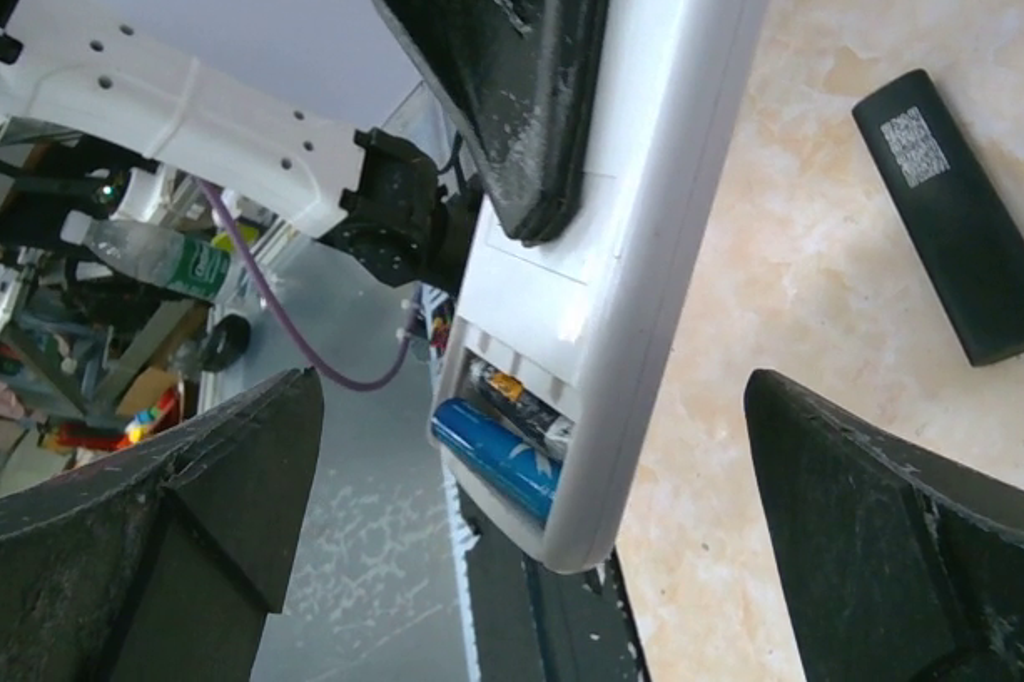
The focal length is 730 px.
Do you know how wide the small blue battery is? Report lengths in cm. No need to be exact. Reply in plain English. Edge to edge, the small blue battery spans 1 cm.
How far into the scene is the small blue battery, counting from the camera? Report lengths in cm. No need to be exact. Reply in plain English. From the lens, the small blue battery is about 14 cm away.
